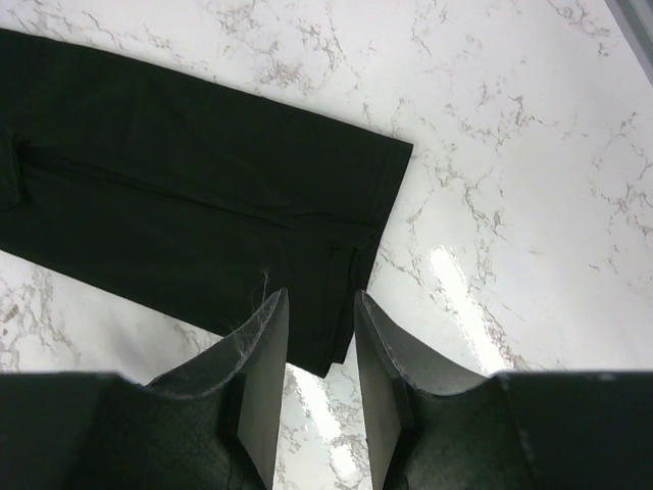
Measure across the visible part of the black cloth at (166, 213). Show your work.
Real size ≈ 22.1 cm
Opposite edges: (138, 301), (208, 83)
Apparent size = √((208 − 138)² + (301 − 83)²) = 229 px
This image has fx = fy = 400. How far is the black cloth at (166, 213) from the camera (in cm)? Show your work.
Depth = focal length × real size ÷ apparent size = 400 × 22.1 ÷ 229 = 38.6 cm
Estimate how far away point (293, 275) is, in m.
0.356
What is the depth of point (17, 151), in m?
0.409
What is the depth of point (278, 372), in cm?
11.9
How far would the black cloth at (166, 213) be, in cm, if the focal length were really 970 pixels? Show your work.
Depth = focal length × real size ÷ apparent size = 970 × 22.1 ÷ 229 = 93.6 cm
